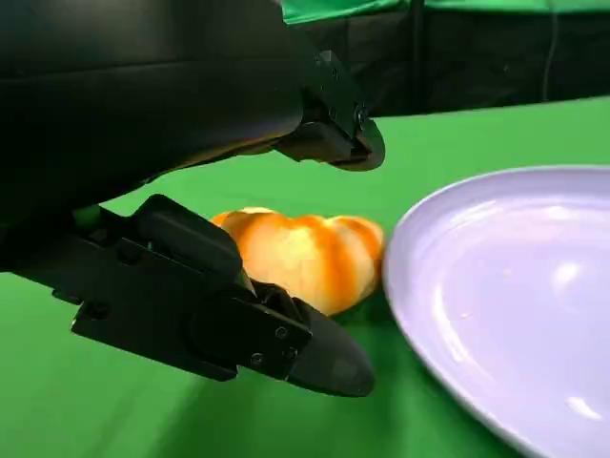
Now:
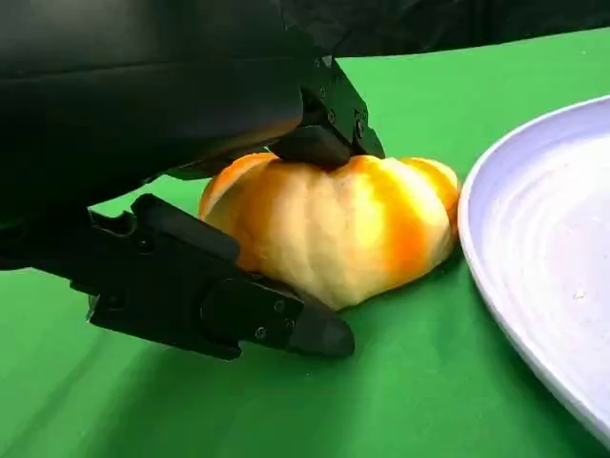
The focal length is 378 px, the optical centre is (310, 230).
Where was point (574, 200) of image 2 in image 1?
[468, 248]
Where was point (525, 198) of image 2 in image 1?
[434, 247]
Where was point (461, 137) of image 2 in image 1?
[393, 195]
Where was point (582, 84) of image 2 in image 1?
[485, 155]
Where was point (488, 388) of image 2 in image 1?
[400, 384]
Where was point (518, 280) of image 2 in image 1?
[425, 307]
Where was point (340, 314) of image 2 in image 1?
hidden
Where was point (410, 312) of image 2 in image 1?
[348, 333]
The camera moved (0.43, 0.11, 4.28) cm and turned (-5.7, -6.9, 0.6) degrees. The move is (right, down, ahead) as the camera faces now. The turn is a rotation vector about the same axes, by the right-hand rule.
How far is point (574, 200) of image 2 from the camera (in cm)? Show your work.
In image 1: (468, 248)
Lens distortion: small
With the camera's turn undone = (468, 248) rotated by (5.7, 6.9, -0.6) degrees = (525, 208)
Disparity in x = 525 − 574 = -49 px
Pixels from centre = 525 − 310 = 215 px
Depth = (focal length × move right − pixels from centre × move ahead) ÷ disparity = (378 × 0.43 − 215 × 4.28) ÷ (-49) = (162.54 − 920.2) ÷ (-49) = -757.66 ÷ (-49) = 15.5 cm
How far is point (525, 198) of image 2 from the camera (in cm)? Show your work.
In image 1: (434, 247)
Lens distortion: small
With the camera's turn undone = (434, 247) rotated by (5.7, 6.9, -0.6) degrees = (487, 208)
Disparity in x = 487 − 525 = -38 px
Pixels from centre = 487 − 310 = 177 px
Depth = (focal length × move right − pixels from centre × move ahead) ÷ disparity = (378 × 0.43 − 177 × 4.28) ÷ (-38) = (162.54 − 757.56) ÷ (-38) = -595.02 ÷ (-38) = 15.7 cm
